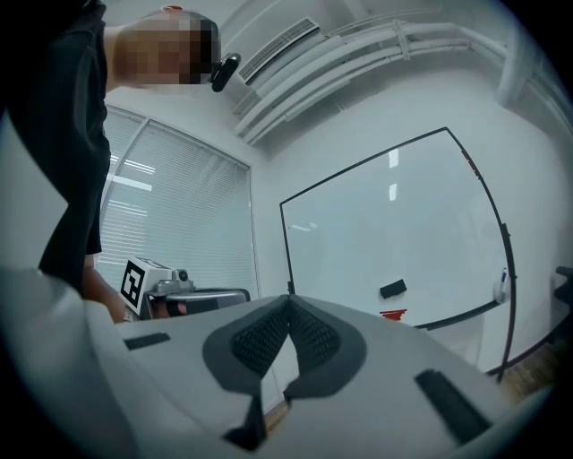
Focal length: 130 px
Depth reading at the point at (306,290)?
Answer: 79.9 centimetres
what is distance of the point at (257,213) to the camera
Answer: 132.8 centimetres
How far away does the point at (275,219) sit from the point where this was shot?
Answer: 147.2 centimetres
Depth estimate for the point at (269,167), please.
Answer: 170.2 centimetres
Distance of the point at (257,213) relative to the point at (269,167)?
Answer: 77.1 centimetres
